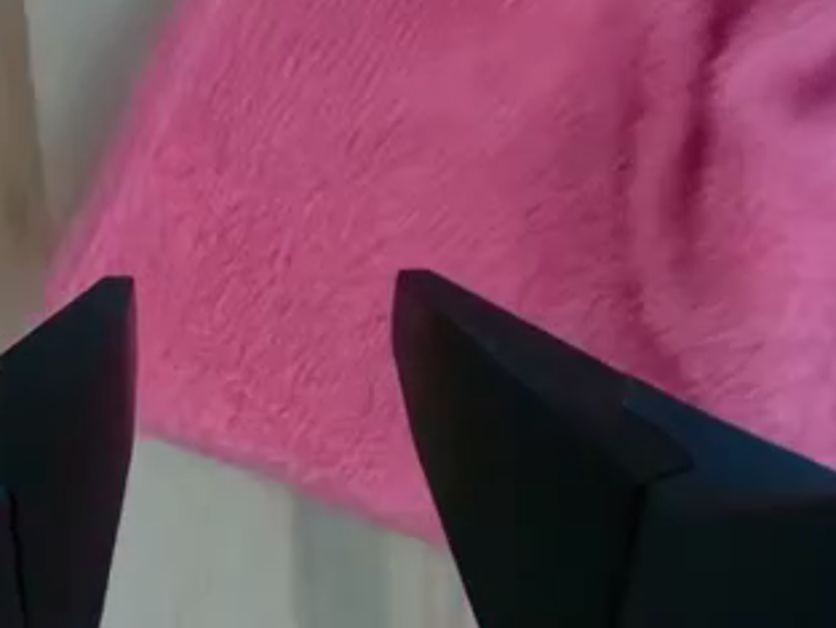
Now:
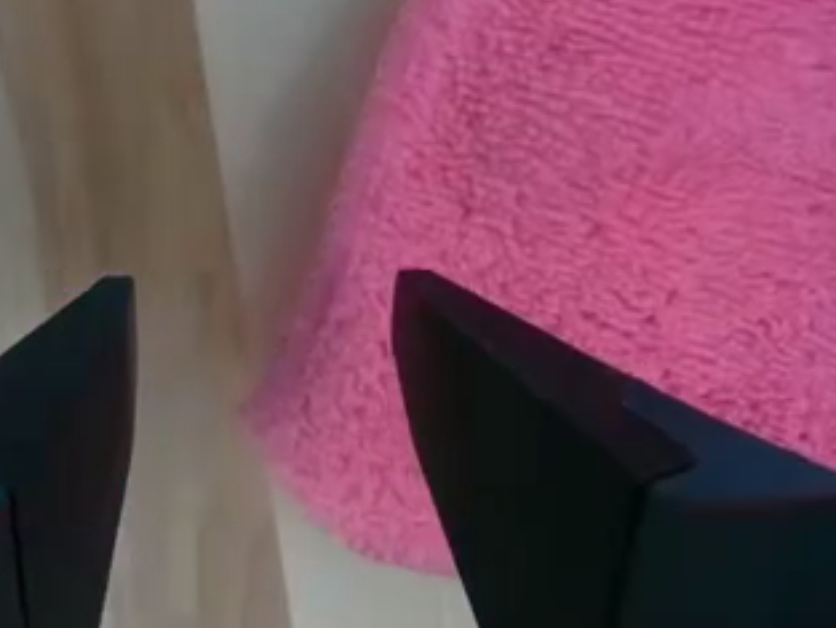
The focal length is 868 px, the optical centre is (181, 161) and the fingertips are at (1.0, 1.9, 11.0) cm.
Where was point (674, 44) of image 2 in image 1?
[376, 48]
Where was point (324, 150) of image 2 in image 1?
[115, 102]
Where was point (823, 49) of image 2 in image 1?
[492, 54]
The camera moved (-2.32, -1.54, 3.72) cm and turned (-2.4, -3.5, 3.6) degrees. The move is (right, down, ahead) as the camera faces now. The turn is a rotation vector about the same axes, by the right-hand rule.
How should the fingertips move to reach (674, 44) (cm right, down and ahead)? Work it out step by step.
In image 1: (376, 48)
Lens distortion: small
Corrected for the turn = (376, 48) rotated by (2.4, 3.5, -3.6) degrees = (425, -5)
Shift in x = 425 − 674 = -249 px
Pixels from centre = 425 − 181 = 244 px
Depth = (focal length × move right − pixels from centre × move ahead) ÷ shift = (868 × (-2.32) − 244 × 3.72) ÷ (-249) = (-2013.76 − 907.68) ÷ (-249) = -2921.44 ÷ (-249) = 11.7 cm
Right of the camera = (x − centre x) × depth ÷ focal length = (674 − 181) × 11.7 ÷ 868 = 6.6 cm
Down from the camera = (y − centre y) × depth ÷ focal length = (44 − 161) × 11.7 ÷ 868 = -1.6 cm
From the fingertips = (right, down, depth) − fingertips = (6.6, -1.6, 11.7) − (1.0, 1.9, 11.0) = (5.6, -3.5, 0.7) cm
Is that point where the fingertips would close? no
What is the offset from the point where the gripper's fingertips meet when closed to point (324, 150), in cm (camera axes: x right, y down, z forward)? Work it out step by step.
In image 1: (115, 102)
Lens distortion: small
Corrected for the turn = (115, 102) rotated by (2.4, 3.5, -3.6) degrees = (163, 68)
Shift in x = 163 − 324 = -161 px
Pixels from centre = 163 − 181 = -18 px
Depth = (focal length × move right − pixels from centre × move ahead) ÷ shift = (868 × (-2.32) − (-18) × 3.72) ÷ (-161) = (-2013.76 − (-66.96)) ÷ (-161) = -1946.8 ÷ (-161) = 12.1 cm
Right of the camera = (x − centre x) × depth ÷ focal length = (324 − 181) × 12.1 ÷ 868 = 2.0 cm
Down from the camera = (y − centre y) × depth ÷ focal length = (150 − 161) × 12.1 ÷ 868 = -0.2 cm
From the fingertips = (right, down, depth) − fingertips = (2.0, -0.2, 12.1) − (1.0, 1.9, 11.0) = (1.0, -2.1, 1.1) cm
Is that point where the fingertips would close? no
